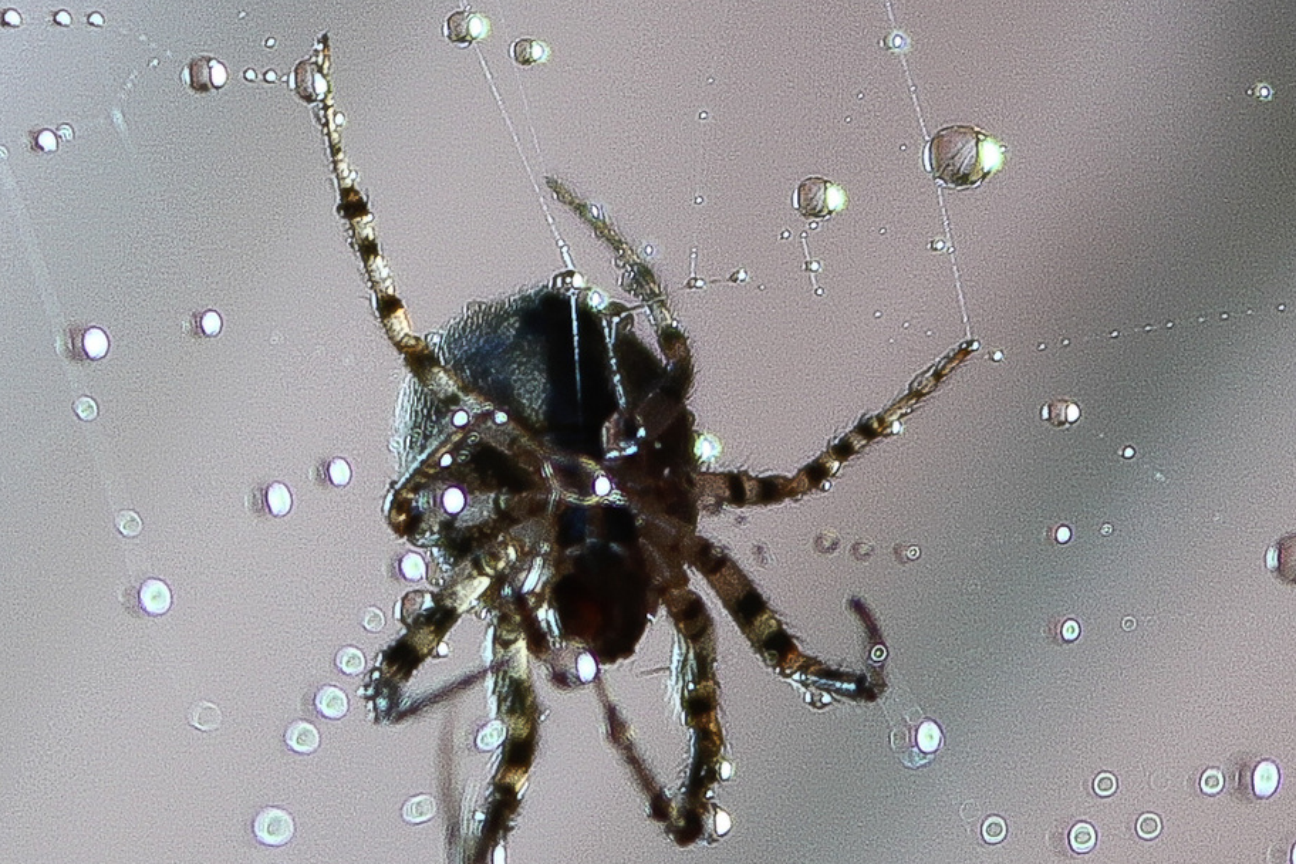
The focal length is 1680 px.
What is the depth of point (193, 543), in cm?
4.9
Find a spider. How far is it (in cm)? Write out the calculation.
Pixel: (577, 510)
Opposite edges: (328, 34), (708, 836)
Size in pixels = sqrt((708 - 328)^2 + (836 - 34)^2) = 887 px
Physical size ≈ 2.1 cm
Distance = focal length * physical size / size in pixels = 1680 * 2.1 / 887 = 4.0 cm
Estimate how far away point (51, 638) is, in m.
0.049
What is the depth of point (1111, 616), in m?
0.051
